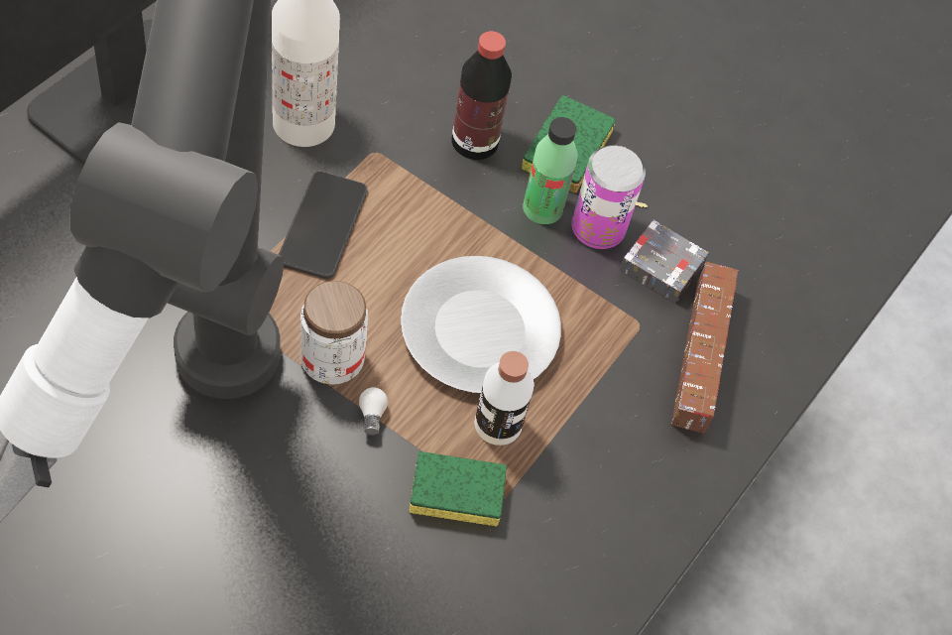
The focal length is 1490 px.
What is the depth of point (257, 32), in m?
1.220
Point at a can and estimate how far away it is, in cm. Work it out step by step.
Pixel: (608, 196)
Edge pixels: (581, 188), (634, 206)
Apparent size = √((634 − 581)² + (206 − 188)²) = 56 px
Actual size ≈ 6.3 cm
Distance = focal length × actual size ÷ apparent size = 1490 × 6.3 ÷ 56 = 167.6 cm
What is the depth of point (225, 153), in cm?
101.6
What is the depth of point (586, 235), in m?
1.747
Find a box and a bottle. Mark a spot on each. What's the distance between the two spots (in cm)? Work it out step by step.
Box: pixel (705, 348), depth ≈ 165.7 cm
Bottle: pixel (504, 399), depth ≈ 153.2 cm
Offset across the image ≈ 23.2 cm
Depth offset = 165.7 − 153.2 = 12.5 cm
Distance = √(offset across the image² + depth offset²) = √(23.2² + 12.5²) = 26.4 cm
